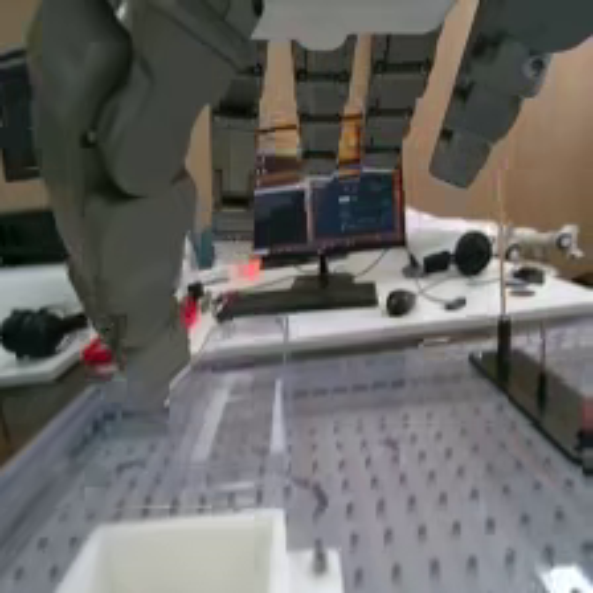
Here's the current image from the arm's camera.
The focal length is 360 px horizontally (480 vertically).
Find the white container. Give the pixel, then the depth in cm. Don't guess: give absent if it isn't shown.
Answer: (186, 546), 19.3 cm
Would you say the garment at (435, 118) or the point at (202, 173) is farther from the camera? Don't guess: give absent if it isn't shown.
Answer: absent
